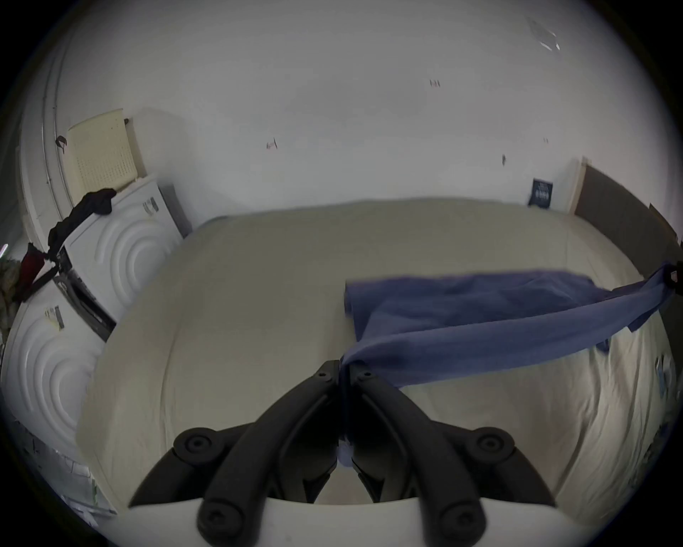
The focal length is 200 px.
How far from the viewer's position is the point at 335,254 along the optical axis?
0.495m

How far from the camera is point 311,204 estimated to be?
31.59 inches

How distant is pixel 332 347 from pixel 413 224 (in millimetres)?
438

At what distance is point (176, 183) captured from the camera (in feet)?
2.332

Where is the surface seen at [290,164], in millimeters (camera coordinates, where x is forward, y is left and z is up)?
(686, 194, 421)

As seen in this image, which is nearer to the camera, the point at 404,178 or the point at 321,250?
the point at 321,250

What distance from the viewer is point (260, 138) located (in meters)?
0.611

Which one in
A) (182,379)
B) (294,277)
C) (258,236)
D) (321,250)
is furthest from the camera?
(258,236)

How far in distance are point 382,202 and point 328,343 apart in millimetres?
574

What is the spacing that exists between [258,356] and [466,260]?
488mm

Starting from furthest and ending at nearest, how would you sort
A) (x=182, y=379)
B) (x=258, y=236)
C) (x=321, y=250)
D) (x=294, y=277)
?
(x=258, y=236) > (x=321, y=250) > (x=294, y=277) > (x=182, y=379)

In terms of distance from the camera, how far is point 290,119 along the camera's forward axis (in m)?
0.566

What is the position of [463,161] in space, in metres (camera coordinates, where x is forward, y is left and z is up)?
(0.621, -0.478, 0.445)

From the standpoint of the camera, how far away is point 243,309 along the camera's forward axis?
0.393 metres

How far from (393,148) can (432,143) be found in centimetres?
15.0

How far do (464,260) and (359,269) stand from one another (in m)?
0.256

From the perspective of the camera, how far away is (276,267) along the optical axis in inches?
19.18

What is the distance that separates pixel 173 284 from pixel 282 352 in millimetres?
481

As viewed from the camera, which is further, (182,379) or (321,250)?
(321,250)

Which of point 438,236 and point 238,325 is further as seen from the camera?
point 438,236

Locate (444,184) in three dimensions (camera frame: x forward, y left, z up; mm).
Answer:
(697, -416, 364)

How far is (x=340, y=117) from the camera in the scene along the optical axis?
0.563m

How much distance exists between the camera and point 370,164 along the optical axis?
677 millimetres
